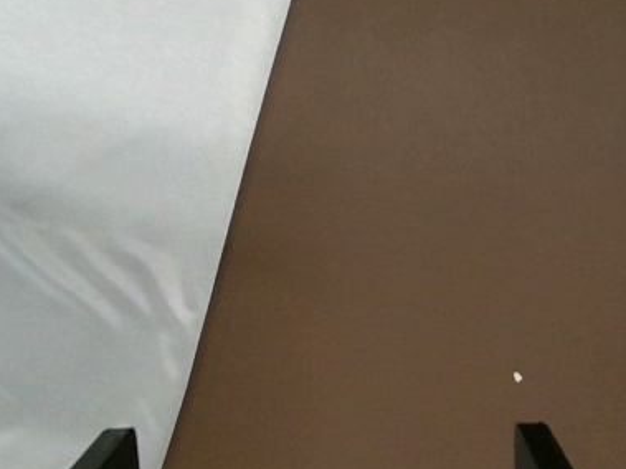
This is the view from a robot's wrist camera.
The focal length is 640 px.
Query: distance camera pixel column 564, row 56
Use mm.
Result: 549
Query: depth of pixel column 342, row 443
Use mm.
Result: 618
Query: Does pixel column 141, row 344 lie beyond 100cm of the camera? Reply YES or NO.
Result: NO.
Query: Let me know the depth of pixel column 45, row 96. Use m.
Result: 0.555
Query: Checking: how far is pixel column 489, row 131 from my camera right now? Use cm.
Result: 56.1
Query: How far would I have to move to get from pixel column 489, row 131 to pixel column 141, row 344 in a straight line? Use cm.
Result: 36.8
